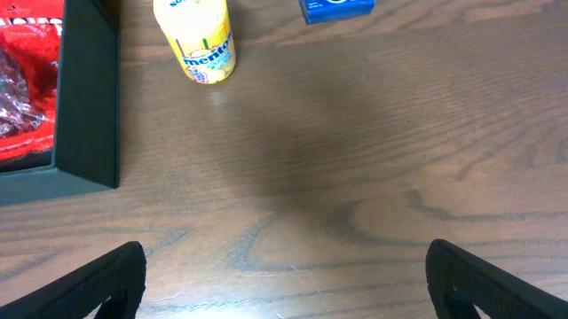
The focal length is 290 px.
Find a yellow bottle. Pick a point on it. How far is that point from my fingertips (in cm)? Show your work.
Where the fingertips would meet: pixel (280, 263), depth ≈ 9.5 cm
Yellow bottle: pixel (193, 23), depth ≈ 21.9 cm
Ahead = object depth − fingertip depth = 21.9 − 9.5 = 12.4 cm
Right of the fingertips ≈ -6.7 cm
Down from the fingertips ≈ -13.8 cm
Total distance = √(ahead² + right² + down²) = √(12.4² + (-6.7)² + (-13.8)²) = 19.7 cm
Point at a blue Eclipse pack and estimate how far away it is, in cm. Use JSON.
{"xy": [316, 14], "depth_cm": 30.8}
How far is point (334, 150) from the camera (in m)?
0.28
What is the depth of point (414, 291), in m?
0.25
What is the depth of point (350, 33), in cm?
32.1
